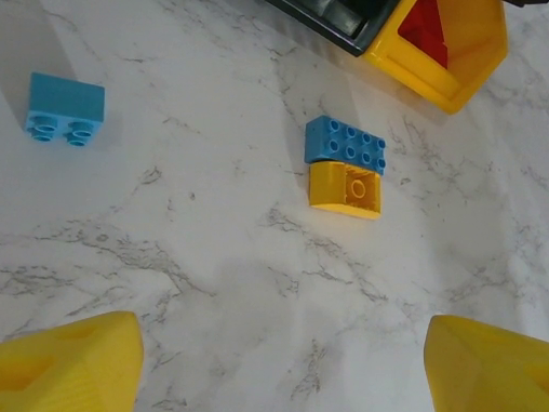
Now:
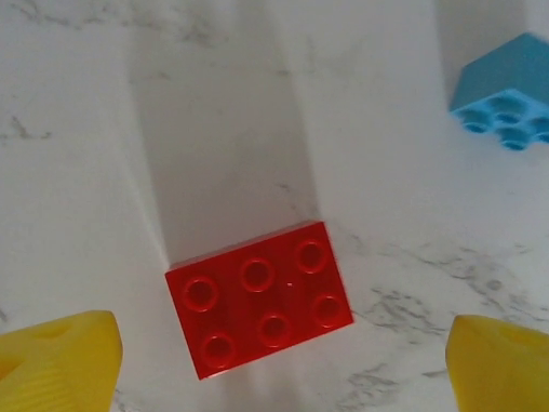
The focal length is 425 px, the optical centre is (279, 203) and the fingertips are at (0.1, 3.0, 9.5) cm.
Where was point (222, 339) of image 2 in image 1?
out of view
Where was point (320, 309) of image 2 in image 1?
out of view
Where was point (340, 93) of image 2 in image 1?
out of view
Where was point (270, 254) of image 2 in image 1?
out of view
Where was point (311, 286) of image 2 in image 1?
out of view
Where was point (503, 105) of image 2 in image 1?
[38, 120]
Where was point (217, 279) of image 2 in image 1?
out of view
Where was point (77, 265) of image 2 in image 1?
out of view
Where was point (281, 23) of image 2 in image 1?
out of view
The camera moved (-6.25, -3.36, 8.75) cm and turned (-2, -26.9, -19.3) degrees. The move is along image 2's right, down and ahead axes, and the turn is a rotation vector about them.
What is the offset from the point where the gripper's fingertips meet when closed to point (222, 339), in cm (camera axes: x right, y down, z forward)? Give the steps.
In image 1: out of view, so can't triangulate
Estimated depth ≈ 11.6 cm
Right of the camera = (x − centre x) × depth ÷ focal length = (222 − 279) × 11.6 ÷ 425 = -1.6 cm
Down from the camera = (y − centre y) × depth ÷ focal length = (339 − 203) × 11.6 ÷ 425 = 3.7 cm
From the fingertips = (right, down, depth) − fingertips = (-1.6, 3.7, 11.6) − (0.1, 3.0, 9.5) = (-1.7, 0.7, 2.1) cm
Between the fingers? maybe
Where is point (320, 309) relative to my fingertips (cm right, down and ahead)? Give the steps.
In image 1: out of view, so can't triangulate
Estimated depth ≈ 12.1 cm
Right of the camera = (x − centre x) × depth ÷ focal length = (320 − 279) × 12.1 ÷ 425 = 1.2 cm
Down from the camera = (y − centre y) × depth ÷ focal length = (309 − 203) × 12.1 ÷ 425 = 3.0 cm
From the fingertips = (right, down, depth) − fingertips = (1.2, 3.0, 12.1) − (0.1, 3.0, 9.5) = (1.1, 0.0, 2.6) cm
Between the fingers? no
